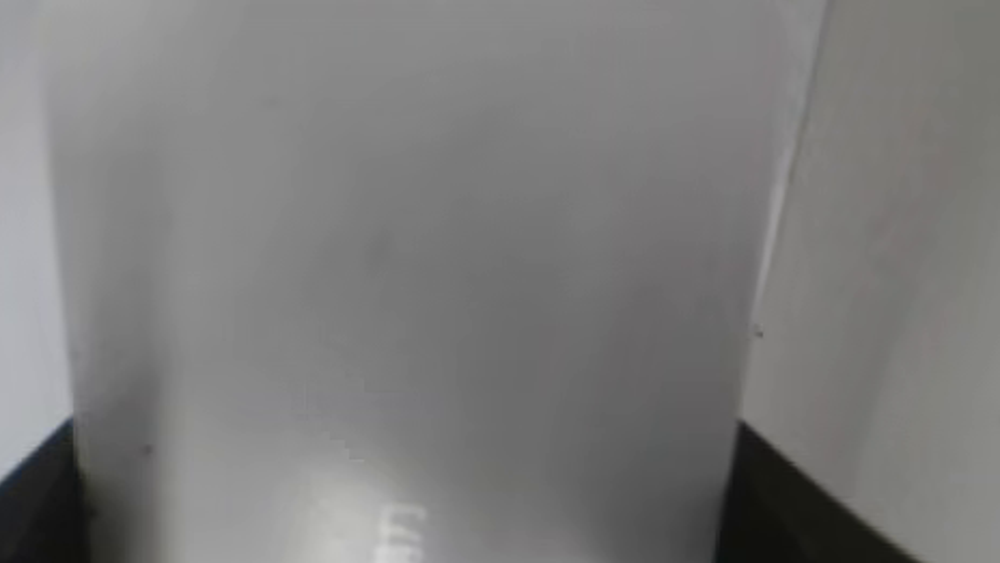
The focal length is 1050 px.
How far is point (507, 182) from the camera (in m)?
0.090
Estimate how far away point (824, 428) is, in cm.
15.3
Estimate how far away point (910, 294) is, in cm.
14.3
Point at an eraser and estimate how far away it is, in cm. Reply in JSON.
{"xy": [401, 201], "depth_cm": 9.1}
